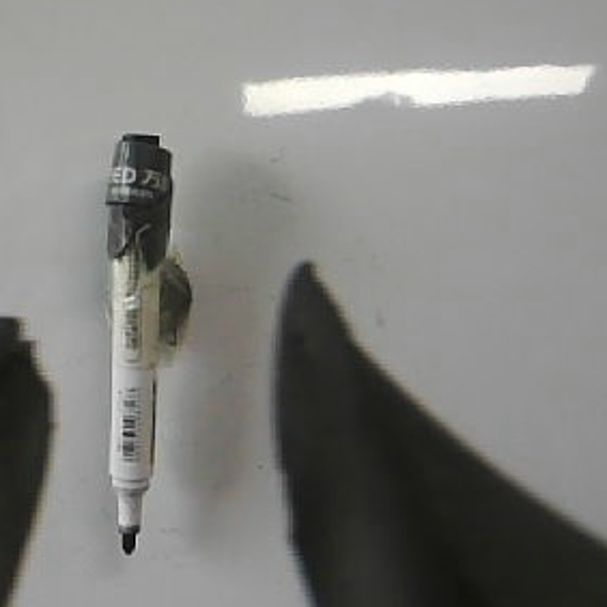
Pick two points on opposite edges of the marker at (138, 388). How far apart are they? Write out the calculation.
Actual size ≈ 13.1 cm
Opposite edges: (138, 134), (138, 530)
Size in the image = 530 - 134 = 396 px
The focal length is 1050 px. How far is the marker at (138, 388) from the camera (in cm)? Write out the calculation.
Depth = focal length * actual size / size in the image = 1050 * 13.1 / 396 = 34.7 cm
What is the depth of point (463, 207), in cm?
36.6
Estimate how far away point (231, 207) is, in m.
0.368
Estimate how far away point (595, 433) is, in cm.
36.4
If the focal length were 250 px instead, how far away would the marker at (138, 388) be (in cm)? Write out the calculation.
Depth = focal length * actual size / size in the image = 250 * 13.1 / 396 = 8.3 cm
